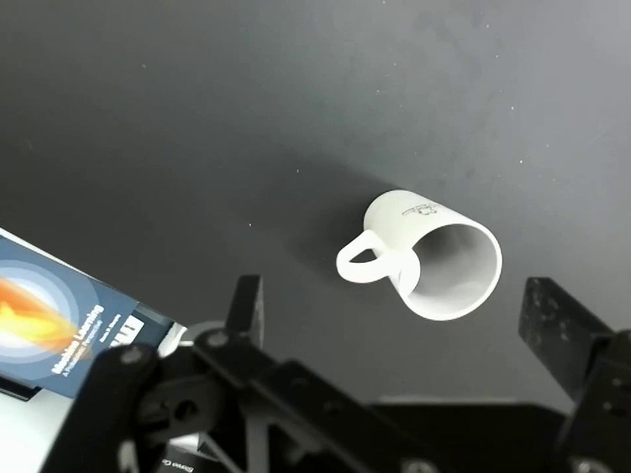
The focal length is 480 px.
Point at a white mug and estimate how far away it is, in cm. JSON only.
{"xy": [449, 259], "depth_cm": 44.6}
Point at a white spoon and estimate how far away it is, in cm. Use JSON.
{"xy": [411, 270], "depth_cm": 36.9}
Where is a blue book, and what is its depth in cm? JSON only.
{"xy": [12, 315], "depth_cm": 69.9}
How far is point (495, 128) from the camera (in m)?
0.47
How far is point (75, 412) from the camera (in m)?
0.09
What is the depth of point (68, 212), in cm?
43.7
